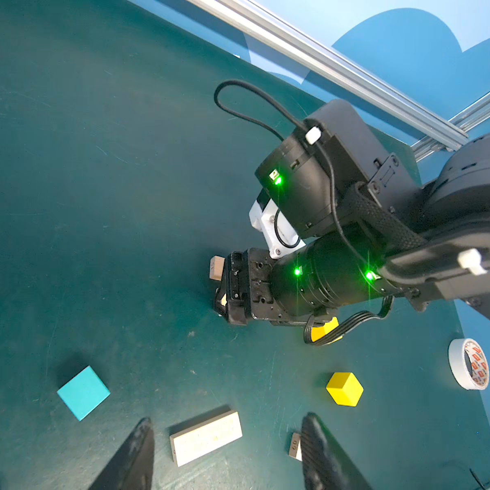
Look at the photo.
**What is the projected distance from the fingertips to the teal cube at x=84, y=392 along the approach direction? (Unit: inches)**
4.1 in.

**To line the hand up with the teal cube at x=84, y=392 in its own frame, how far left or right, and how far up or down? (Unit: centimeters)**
Left by 11.9 cm / down by 10.2 cm.

